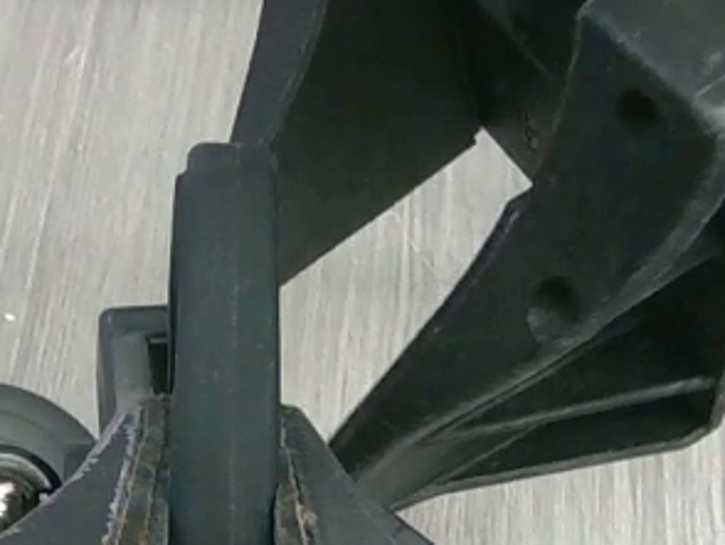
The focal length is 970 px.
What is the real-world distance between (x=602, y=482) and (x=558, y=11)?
26.4 cm

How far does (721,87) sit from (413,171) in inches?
4.59

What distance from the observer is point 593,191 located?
11.7 cm

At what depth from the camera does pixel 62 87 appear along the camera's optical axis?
42.9 cm

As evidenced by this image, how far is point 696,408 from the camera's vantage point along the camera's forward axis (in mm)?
175

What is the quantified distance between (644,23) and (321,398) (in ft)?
0.949

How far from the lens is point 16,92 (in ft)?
1.401

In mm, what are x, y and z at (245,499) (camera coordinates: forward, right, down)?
(102, -13, 24)

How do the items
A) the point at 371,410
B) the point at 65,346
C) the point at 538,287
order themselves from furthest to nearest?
the point at 65,346 > the point at 371,410 > the point at 538,287

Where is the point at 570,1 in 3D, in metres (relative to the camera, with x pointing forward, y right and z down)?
(0.138, 0.028, -0.037)

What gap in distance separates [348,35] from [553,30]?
3.7 centimetres

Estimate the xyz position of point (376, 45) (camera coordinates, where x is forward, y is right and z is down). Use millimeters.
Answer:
(175, 2, -40)

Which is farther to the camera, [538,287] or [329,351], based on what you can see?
[329,351]

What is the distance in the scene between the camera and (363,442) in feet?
0.529

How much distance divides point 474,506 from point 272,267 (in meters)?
0.266

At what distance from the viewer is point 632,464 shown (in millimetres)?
376

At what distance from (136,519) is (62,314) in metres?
0.308

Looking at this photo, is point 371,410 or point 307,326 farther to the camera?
point 307,326

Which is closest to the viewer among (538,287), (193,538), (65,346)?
(193,538)

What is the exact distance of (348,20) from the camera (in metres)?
0.167

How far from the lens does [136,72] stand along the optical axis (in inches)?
17.13

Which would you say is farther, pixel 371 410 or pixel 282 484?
pixel 371 410

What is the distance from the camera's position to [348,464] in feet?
0.532
